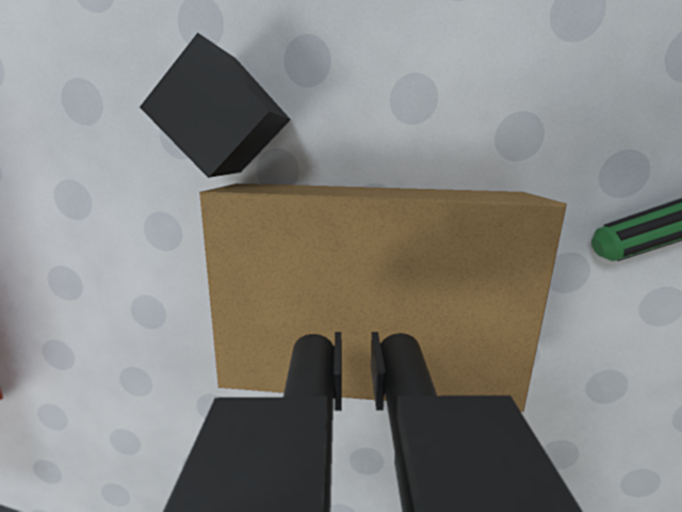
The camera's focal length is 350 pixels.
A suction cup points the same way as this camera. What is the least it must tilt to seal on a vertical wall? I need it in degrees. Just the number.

73

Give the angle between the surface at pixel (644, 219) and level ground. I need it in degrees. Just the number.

68

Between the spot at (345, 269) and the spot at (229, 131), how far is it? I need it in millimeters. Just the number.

58

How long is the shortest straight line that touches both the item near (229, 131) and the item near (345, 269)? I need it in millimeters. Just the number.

4

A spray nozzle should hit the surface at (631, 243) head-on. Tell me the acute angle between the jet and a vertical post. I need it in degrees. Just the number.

8

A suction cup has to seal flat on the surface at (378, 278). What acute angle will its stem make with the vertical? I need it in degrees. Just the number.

0

